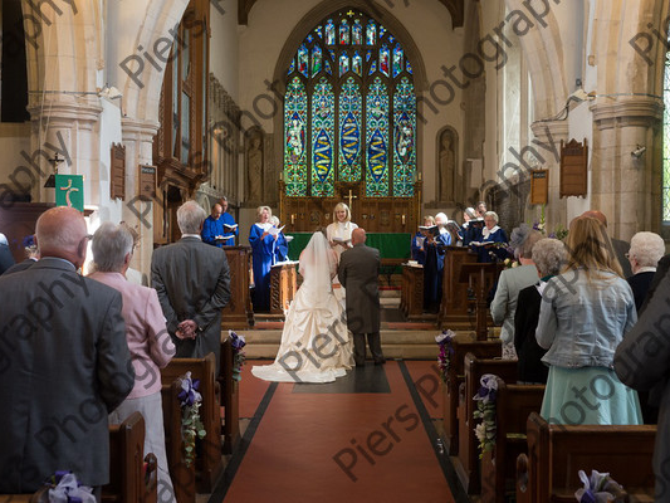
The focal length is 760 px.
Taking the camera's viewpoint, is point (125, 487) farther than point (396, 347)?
No

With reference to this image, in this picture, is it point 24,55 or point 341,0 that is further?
point 341,0

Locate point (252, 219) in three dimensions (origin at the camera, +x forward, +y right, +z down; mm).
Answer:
(21208, -2297, -888)

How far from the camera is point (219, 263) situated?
508 cm

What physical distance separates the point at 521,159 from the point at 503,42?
119 inches

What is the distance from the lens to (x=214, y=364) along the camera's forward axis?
497 centimetres

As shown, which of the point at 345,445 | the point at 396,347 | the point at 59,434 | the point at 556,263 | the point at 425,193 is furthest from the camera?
the point at 425,193

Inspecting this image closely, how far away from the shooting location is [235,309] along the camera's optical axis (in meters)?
10.5

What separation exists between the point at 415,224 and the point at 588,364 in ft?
56.2

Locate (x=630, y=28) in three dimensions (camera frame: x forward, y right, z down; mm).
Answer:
(8496, 3313, -2502)

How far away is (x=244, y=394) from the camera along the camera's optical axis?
25.1 feet

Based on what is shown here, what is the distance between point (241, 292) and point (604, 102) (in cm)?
524

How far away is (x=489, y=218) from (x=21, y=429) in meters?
9.13

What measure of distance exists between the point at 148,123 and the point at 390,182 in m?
11.5

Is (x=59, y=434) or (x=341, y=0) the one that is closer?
(x=59, y=434)

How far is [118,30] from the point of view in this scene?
34.7 feet

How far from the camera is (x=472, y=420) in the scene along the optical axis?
4.75 meters

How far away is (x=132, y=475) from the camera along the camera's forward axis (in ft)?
9.47

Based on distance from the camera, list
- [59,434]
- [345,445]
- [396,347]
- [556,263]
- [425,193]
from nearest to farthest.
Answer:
1. [59,434]
2. [556,263]
3. [345,445]
4. [396,347]
5. [425,193]

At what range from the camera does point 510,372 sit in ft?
15.2

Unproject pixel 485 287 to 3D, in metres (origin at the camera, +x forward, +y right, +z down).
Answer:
(8.41, 1.67, 0.40)

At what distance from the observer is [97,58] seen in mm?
9768

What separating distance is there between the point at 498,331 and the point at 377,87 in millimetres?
13377
